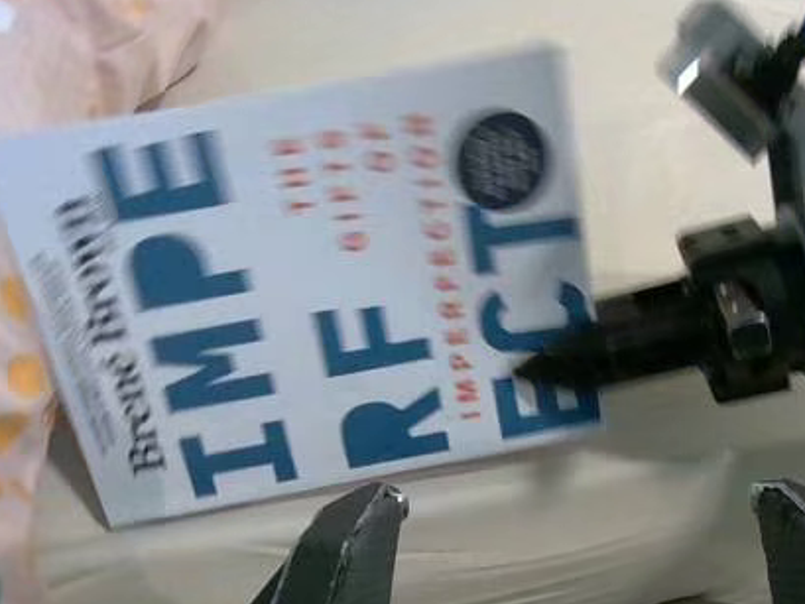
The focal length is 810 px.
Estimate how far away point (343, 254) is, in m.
0.283
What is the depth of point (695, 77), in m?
0.252
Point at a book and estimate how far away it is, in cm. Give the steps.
Location: (296, 290)
Opposite edges: (44, 334), (581, 240)
Size in pixels = √((581 − 44)² + (334 − 240)²) = 545 px
Physical size ≈ 19.0 cm
Distance from the camera = focal length × physical size ÷ size in pixels = 810 × 19.0 ÷ 545 = 28.2 cm
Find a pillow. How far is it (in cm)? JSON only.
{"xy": [2, 40], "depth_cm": 31.4}
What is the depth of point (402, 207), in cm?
28.1
